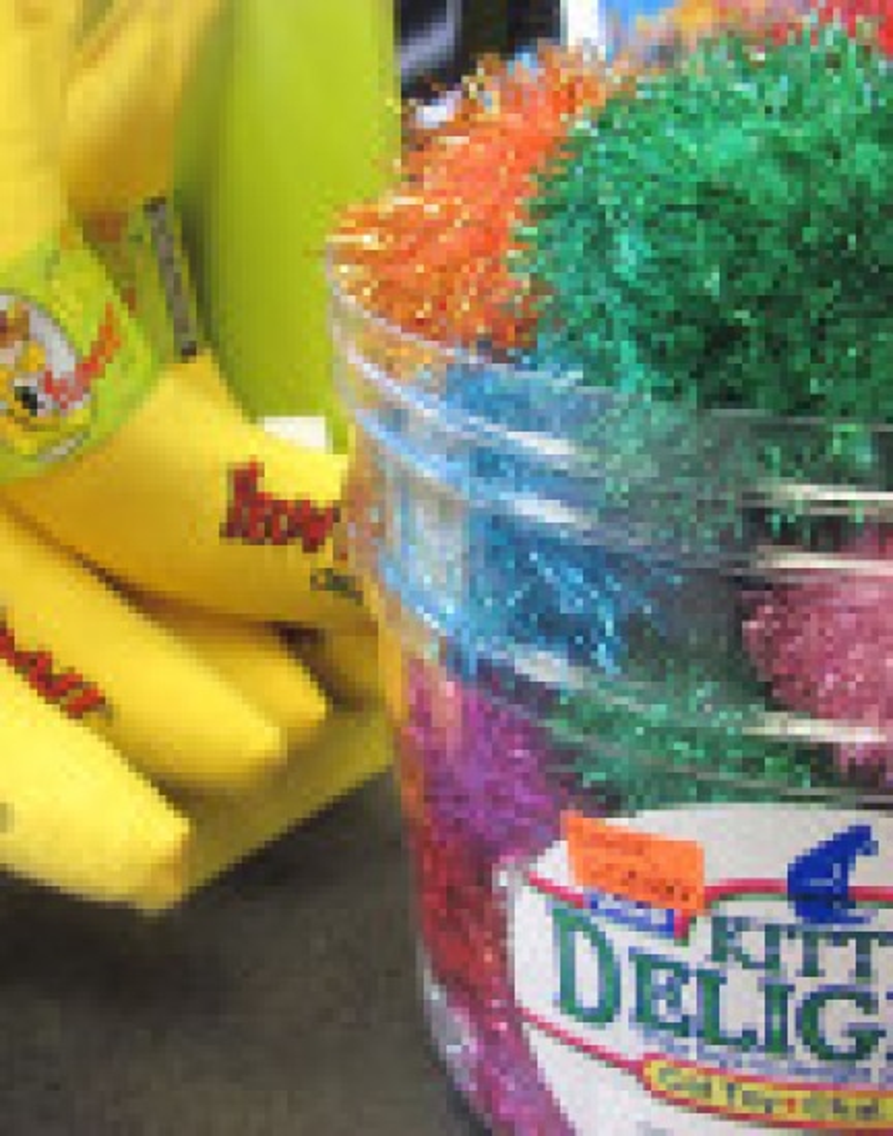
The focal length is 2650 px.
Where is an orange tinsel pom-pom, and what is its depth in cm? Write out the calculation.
Pixel: (468, 207)
Opposite edges: (399, 325), (557, 50)
Size in pixels = sqrt((557 - 399)^2 + (325 - 50)^2) = 317 px
True size: about 4.4 cm
Depth = focal length * true size / size in pixels = 2650 * 4.4 / 317 = 36.8 cm
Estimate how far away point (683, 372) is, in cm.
33.3
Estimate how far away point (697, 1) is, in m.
0.407
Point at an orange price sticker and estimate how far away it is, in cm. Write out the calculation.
Pixel: (635, 864)
Opposite edges: (565, 837), (703, 889)
Size in pixels = sqrt((703 - 565)^2 + (889 - 837)^2) = 147 px
True size: about 2.0 cm
Depth = focal length * true size / size in pixels = 2650 * 2.0 / 147 = 36.1 cm
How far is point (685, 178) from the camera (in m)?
0.332
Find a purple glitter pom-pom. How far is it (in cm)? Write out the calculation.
Pixel: (484, 765)
Opposite edges: (412, 666), (546, 845)
Size in pixels = sqrt((546 - 412)^2 + (845 - 666)^2) = 224 px
True size: about 3.2 cm
Depth = focal length * true size / size in pixels = 2650 * 3.2 / 224 = 37.9 cm
